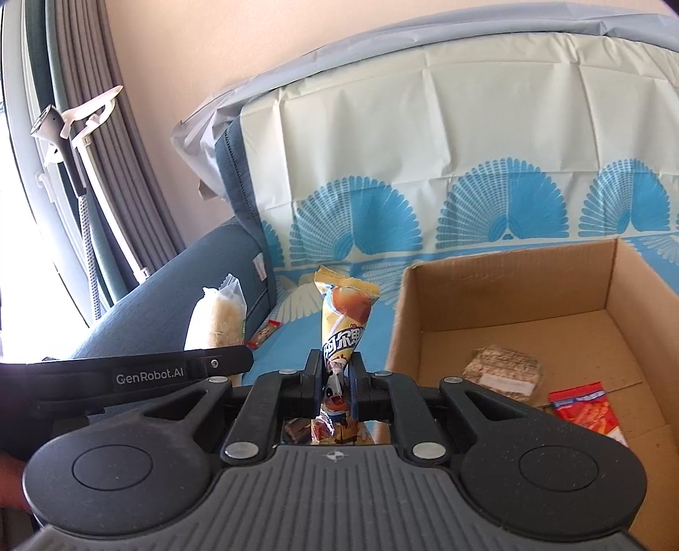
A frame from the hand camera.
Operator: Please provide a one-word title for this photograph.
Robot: Gripping
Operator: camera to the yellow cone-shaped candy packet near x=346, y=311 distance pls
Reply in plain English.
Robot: Looks like 13.0 cm.
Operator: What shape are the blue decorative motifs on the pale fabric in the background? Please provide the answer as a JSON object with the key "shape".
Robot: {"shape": "fan"}
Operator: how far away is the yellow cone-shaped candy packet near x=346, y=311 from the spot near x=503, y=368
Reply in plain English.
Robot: 23.2 cm
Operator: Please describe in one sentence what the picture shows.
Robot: A black gripper holds a colourful snack packet beside an open cardboard box containing other packets, with a blue and cream covered piece of furniture behind.
